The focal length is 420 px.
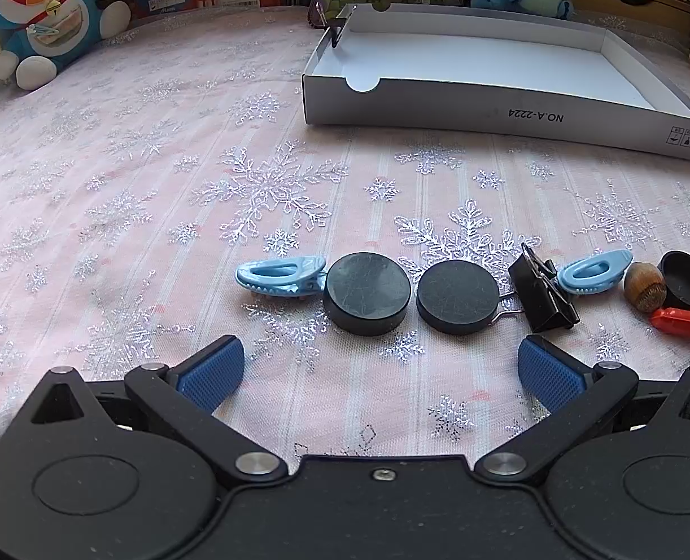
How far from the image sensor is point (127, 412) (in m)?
0.087

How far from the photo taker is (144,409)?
8.0 centimetres

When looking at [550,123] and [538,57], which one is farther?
[538,57]

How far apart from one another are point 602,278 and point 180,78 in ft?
1.241

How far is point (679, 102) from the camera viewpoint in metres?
0.246

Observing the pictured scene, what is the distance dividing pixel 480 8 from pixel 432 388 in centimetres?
43.7

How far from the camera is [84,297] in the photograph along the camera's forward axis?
18.1 centimetres

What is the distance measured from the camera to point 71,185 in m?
0.244

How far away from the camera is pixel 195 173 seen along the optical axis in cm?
23.9

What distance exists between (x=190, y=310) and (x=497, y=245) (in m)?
0.143

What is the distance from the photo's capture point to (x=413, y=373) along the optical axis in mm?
151

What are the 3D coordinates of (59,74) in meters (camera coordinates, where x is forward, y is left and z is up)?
(0.434, 0.408, 0.269)

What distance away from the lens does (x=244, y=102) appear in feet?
0.968

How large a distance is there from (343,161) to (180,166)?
103mm

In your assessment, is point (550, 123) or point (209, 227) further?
point (550, 123)

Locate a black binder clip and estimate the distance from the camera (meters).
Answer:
(543, 296), 0.153 meters

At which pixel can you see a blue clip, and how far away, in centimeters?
[279,274], 17.4 centimeters

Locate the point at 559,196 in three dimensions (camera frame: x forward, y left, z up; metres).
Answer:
(0.210, -0.119, 0.045)

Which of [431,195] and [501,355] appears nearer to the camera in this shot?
[501,355]
